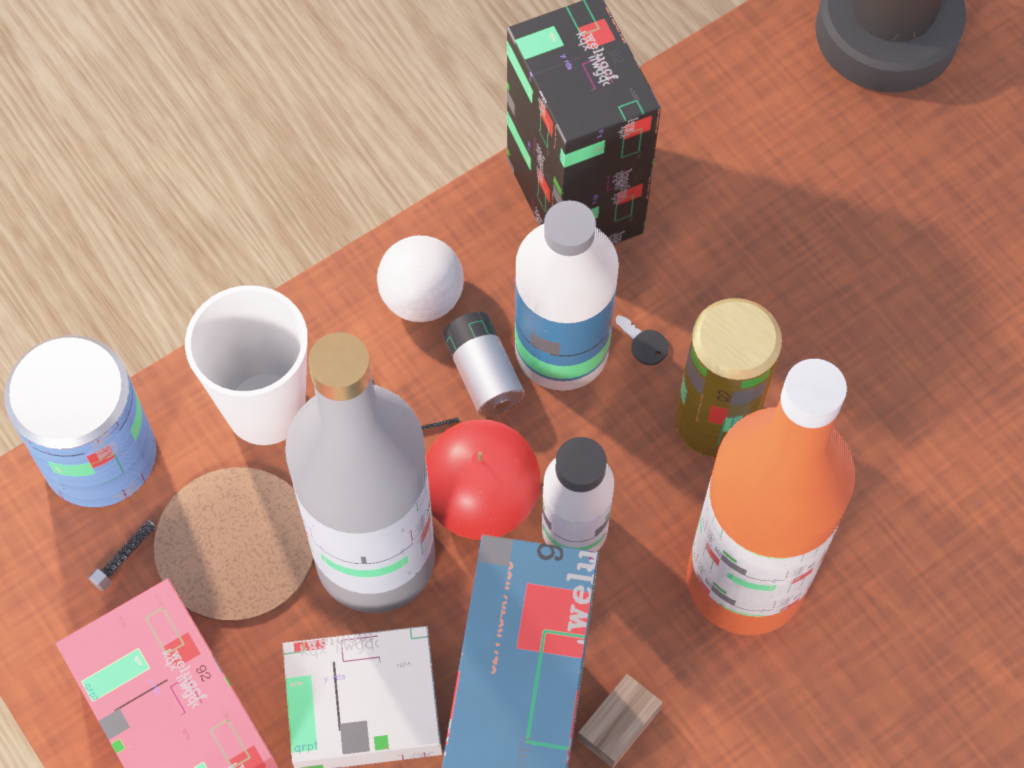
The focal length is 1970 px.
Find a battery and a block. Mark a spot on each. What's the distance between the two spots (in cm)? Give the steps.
Battery: at (483, 364), depth: about 126.8 cm
Block: at (619, 720), depth: about 119.0 cm
Gap in the image plane: about 23.1 cm
Depth gap = 126.8 - 119.0 = 7.8 cm
Straight-line distance = sqrt(gap in the image plane^2 + depth gap^2) = sqrt(23.1^2 + 7.8^2) = 24.4 cm
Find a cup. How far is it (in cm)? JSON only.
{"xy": [251, 358], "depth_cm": 127.7}
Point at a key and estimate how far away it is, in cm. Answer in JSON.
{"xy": [644, 342], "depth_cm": 130.7}
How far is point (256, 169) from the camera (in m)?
2.195
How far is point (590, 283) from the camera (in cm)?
117.8
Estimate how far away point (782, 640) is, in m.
1.229
